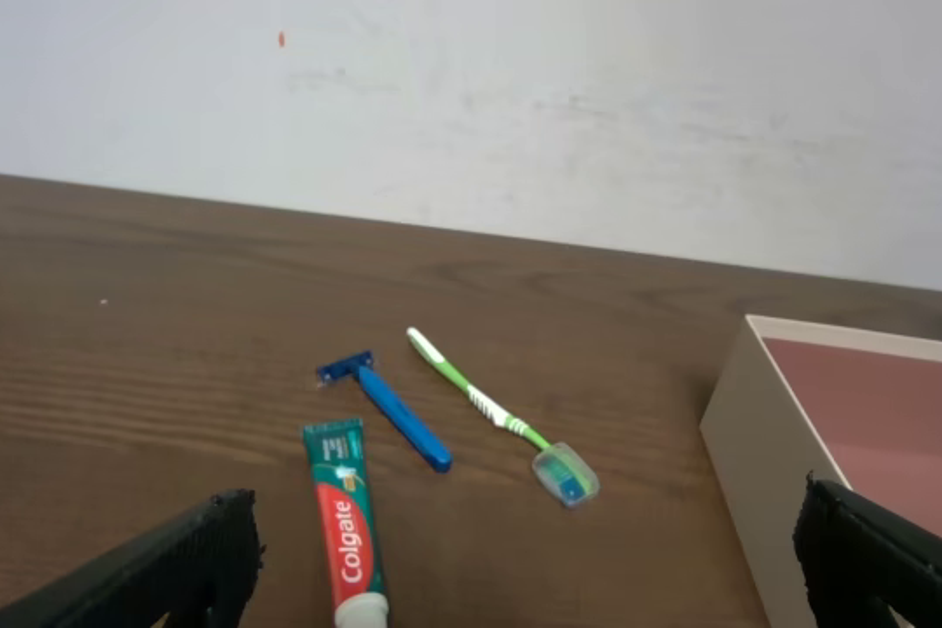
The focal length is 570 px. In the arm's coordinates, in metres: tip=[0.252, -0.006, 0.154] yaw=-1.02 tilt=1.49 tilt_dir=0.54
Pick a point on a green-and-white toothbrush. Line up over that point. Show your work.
Green-and-white toothbrush: at (566, 473)
Spot straight below the gripper: below the picture
Error right in the picture: about 0.053 m
Error up in the picture: about 0.165 m
Picture right, in the arm's axes = (cos(yaw), sin(yaw)) = (cos(-1.02), sin(-1.02)) = (0.523, -0.852)
Picture up, in the arm's axes = (-sin(yaw), cos(yaw)) = (0.852, 0.523)
Move = error right * picture right + error up * picture up = 0.053 * (0.523, -0.852) + 0.165 * (0.852, 0.523) = (0.168, 0.041) m
Goal = tip + move = (0.252, -0.006) + (0.168, 0.041) = (0.420, 0.035) m
Length of the move = sqrt(0.168^2 + 0.041^2) = 0.173 m
Lined up before the move (within 0.02 m)? 0.173 >= 0.02, so no
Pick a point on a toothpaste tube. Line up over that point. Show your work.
Toothpaste tube: at (332, 438)
Spot straight below the gripper: below the picture
Error right in the picture: about -0.079 m
Error up in the picture: about 0.174 m
Picture right, in the arm's axes = (cos(yaw), sin(yaw)) = (cos(-1.02), sin(-1.02)) = (0.523, -0.852)
Picture up, in the arm's axes = (-sin(yaw), cos(yaw)) = (0.852, 0.523)
Move = error right * picture right + error up * picture up = -0.079 * (0.523, -0.852) + 0.174 * (0.852, 0.523) = (0.107, 0.158) m
Goal = tip + move = (0.252, -0.006) + (0.107, 0.158) = (0.359, 0.152) m
Length of the move = sqrt(0.107^2 + 0.158^2) = 0.191 m
Lined up before the move (within 0.02 m)? 0.191 >= 0.02, so no
